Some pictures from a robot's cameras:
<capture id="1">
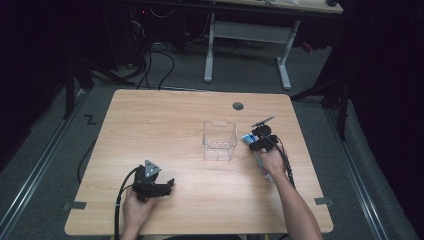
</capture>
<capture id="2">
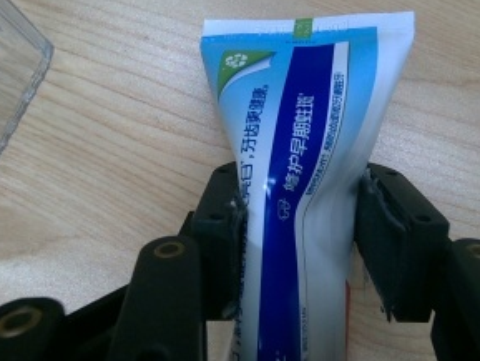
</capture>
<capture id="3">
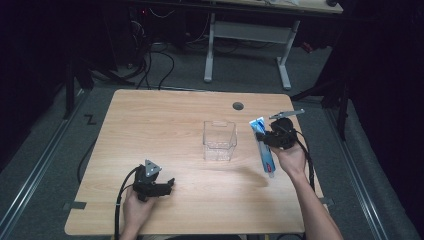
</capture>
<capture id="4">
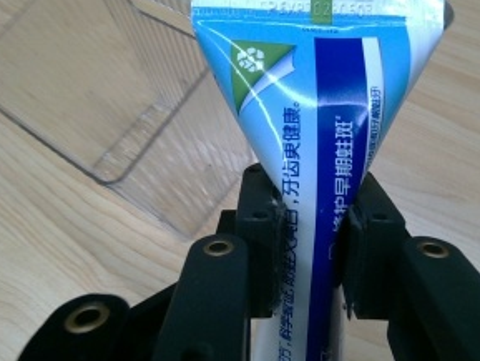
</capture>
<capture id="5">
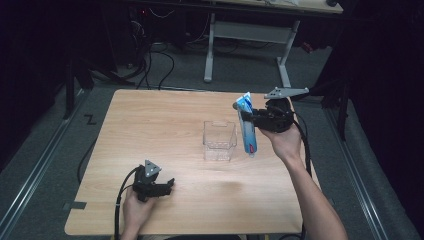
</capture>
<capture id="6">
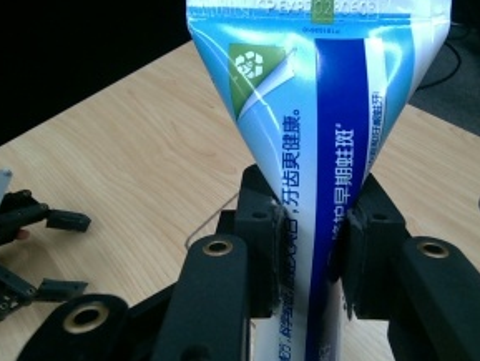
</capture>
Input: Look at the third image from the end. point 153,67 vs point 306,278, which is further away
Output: point 153,67
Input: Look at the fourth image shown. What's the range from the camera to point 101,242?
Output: 10.0 inches
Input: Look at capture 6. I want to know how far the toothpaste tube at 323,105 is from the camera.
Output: 2.8 inches
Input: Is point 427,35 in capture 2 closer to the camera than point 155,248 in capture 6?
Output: yep
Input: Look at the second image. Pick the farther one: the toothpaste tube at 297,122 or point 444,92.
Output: point 444,92
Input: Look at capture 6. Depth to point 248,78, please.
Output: 2.8 inches
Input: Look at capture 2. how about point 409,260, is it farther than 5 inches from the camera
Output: nope
